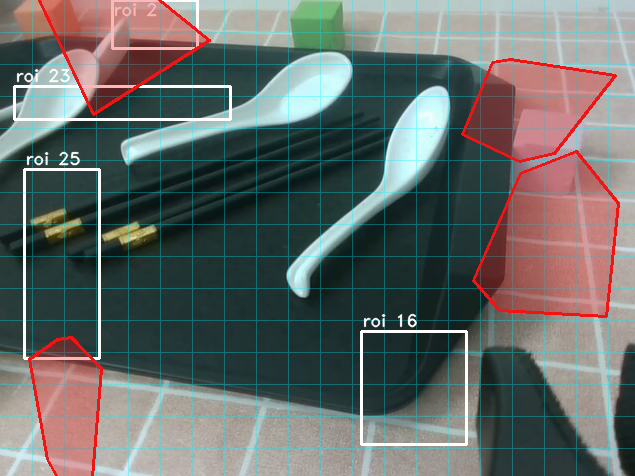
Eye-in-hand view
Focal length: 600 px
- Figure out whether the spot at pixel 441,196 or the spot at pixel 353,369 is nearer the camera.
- the spot at pixel 353,369
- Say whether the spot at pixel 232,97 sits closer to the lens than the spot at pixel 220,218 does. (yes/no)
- no
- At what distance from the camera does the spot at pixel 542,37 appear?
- 51.8 cm
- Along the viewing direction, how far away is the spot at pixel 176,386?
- 28.3 cm
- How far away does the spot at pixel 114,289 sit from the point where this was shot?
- 33.0 cm
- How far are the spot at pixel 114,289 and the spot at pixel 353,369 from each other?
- 14.3 cm
